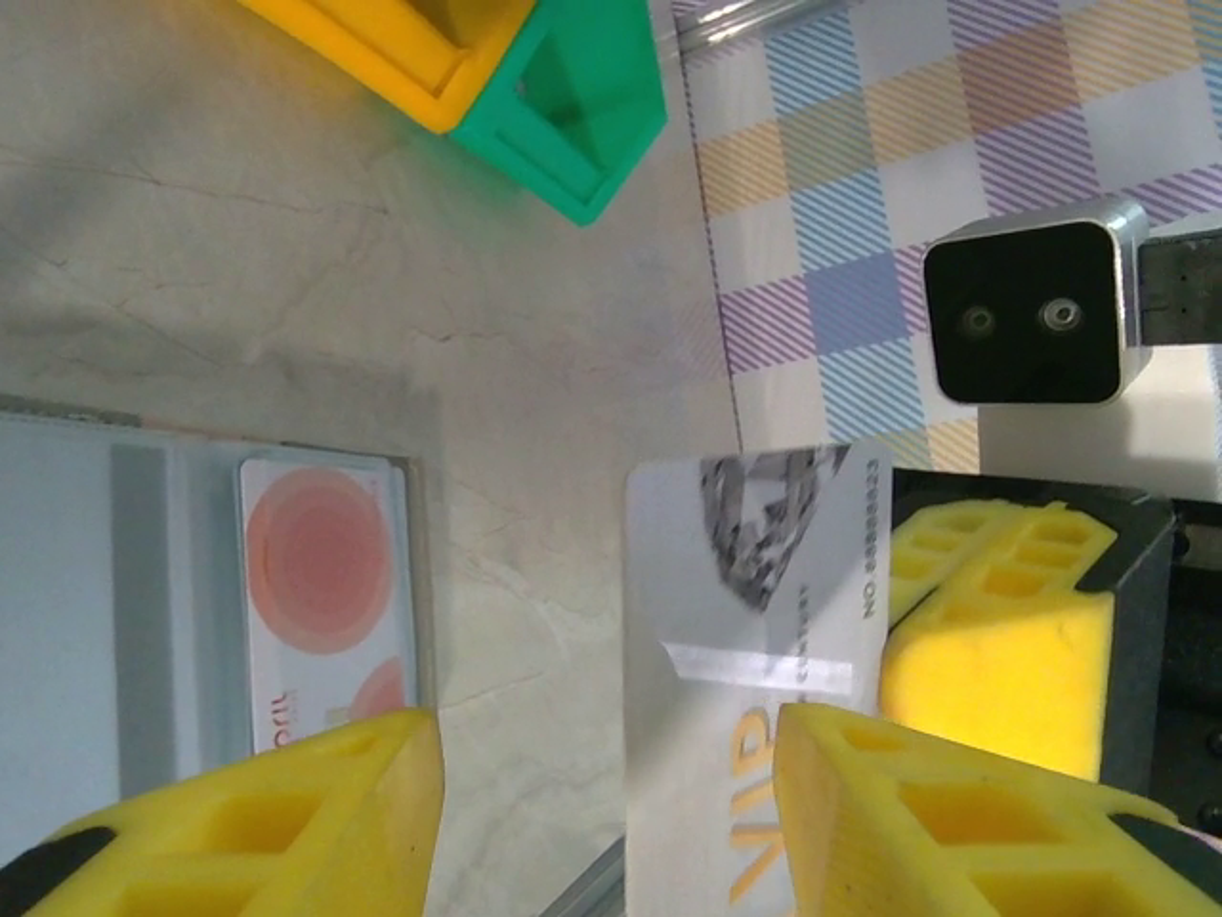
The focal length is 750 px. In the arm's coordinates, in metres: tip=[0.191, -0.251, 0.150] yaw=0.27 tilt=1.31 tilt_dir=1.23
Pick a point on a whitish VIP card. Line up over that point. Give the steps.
Whitish VIP card: at (755, 612)
Spot straight below the gripper: (606, 744)
Gap right in the image ≈ 0.010 m
Gap up in the image ≈ 0.016 m
Image right, in the arm's axes = (cos(yaw), sin(yaw)) = (cos(0.27), sin(0.27)) = (0.964, 0.267)
Image up, in the arm's axes = (-sin(yaw), cos(yaw)) = (-0.267, 0.964)
Move = gap right × image right + gap up × image up = 0.010 × (0.964, 0.267) + 0.016 × (-0.267, 0.964) = (0.005, 0.018) m
Target = tip + move = (0.191, -0.251) + (0.005, 0.018) = (0.196, -0.233) m
Length of the move = √(0.005² + 0.018²) = 0.019 m
Already lined up (within 0.02 m)? 0.019 < 0.02, so yes
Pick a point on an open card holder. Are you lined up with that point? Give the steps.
Open card holder: at (115, 574)
Spot straight below the gripper: (606, 744)
Gap right in the image ≈ 0.010 m, ignoring height (the point only appears left of the landing spot because of the viewpoint)
Gap up in the image ≈ 0.041 m
Image right, in the arm's axes = (cos(yaw), sin(yaw)) = (cos(0.27), sin(0.27)) = (0.964, 0.267)
Image up, in the arm's axes = (-sin(yaw), cos(yaw)) = (-0.267, 0.964)
Move = gap right × image right + gap up × image up = 0.010 × (0.964, 0.267) + 0.041 × (-0.267, 0.964) = (-0.001, 0.042) m
Target = tip + move = (0.191, -0.251) + (-0.001, 0.042) = (0.190, -0.209) m
Length of the move = √((-0.001)² + 0.042²) = 0.042 m
Lined up (within 0.02 m)? 0.042 ≥ 0.02, so no
